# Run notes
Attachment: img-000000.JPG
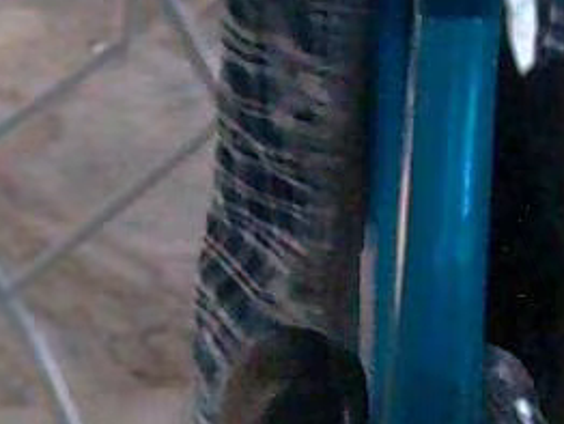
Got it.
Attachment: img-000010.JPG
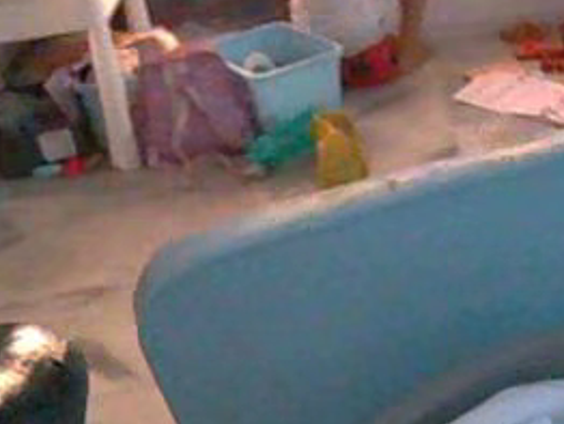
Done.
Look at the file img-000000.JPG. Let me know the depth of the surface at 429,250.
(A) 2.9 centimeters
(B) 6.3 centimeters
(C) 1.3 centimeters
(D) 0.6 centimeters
B

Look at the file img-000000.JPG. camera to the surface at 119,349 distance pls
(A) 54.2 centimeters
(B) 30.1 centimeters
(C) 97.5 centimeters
C

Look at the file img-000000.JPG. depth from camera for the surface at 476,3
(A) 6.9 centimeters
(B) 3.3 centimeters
A

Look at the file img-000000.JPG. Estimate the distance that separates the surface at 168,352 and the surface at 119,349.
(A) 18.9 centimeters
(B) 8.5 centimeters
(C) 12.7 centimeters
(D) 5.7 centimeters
D

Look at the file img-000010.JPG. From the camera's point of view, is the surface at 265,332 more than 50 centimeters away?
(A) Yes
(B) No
B

